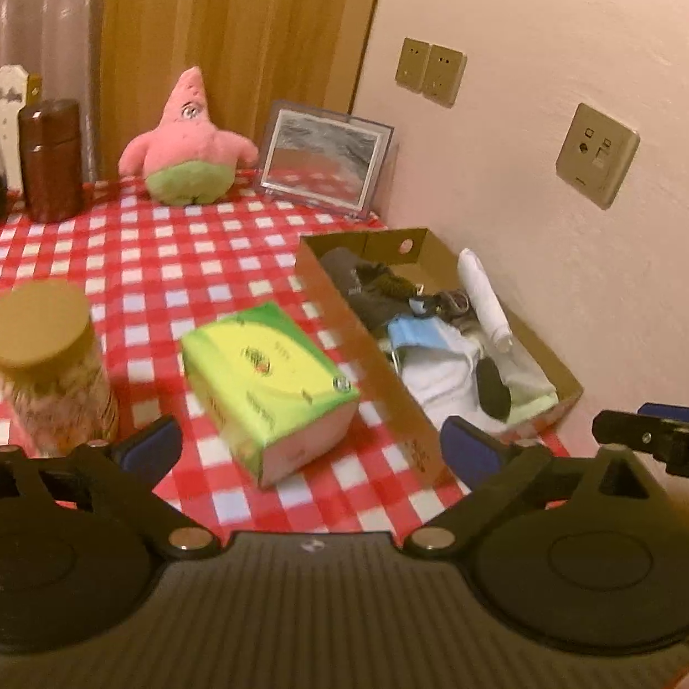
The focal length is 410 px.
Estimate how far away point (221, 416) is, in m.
0.325
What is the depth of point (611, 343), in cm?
34.7
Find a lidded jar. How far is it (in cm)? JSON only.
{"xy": [46, 363], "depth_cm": 23.5}
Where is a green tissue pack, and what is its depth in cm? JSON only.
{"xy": [271, 387], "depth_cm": 30.6}
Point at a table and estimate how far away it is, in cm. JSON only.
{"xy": [113, 257], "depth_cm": 53.1}
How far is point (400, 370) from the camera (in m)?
0.404
